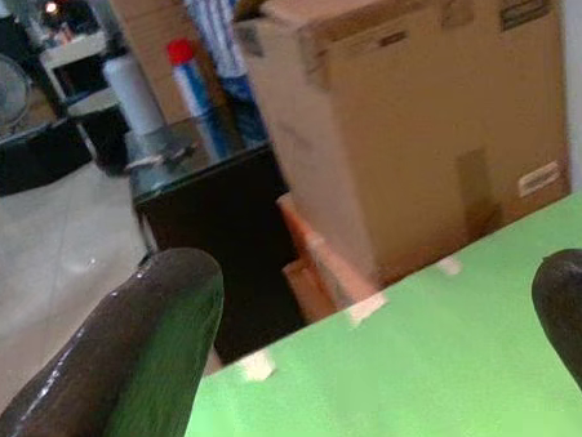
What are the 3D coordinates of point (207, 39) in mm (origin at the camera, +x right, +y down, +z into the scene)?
(-188, -407, 1214)

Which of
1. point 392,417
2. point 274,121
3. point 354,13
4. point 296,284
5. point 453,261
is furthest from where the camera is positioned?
point 296,284

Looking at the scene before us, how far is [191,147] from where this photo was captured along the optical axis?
3.613ft

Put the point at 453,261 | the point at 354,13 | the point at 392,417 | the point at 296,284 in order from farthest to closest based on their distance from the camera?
the point at 296,284 > the point at 453,261 > the point at 354,13 > the point at 392,417

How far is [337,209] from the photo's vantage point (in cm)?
69.8

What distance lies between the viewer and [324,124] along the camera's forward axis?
1.951 feet

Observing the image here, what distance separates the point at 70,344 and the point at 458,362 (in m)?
0.469

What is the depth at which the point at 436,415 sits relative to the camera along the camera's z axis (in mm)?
439

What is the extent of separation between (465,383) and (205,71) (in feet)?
3.346

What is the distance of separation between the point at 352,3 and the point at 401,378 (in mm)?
385

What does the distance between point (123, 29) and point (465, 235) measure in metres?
0.922

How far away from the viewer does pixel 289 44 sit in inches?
23.23

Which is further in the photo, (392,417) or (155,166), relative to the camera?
(155,166)

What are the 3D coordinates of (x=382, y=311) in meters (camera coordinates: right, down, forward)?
(0.104, 0.105, 0.587)

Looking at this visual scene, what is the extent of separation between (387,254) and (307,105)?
0.683 feet

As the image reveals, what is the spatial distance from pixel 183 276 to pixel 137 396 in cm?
2.2

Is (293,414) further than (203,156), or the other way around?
(203,156)

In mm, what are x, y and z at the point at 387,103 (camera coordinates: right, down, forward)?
(108, -128, 577)

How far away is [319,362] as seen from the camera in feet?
1.797

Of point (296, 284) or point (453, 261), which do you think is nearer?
point (453, 261)

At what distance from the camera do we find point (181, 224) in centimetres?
98.9

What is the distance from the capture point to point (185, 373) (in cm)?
8.4

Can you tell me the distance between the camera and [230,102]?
4.261ft
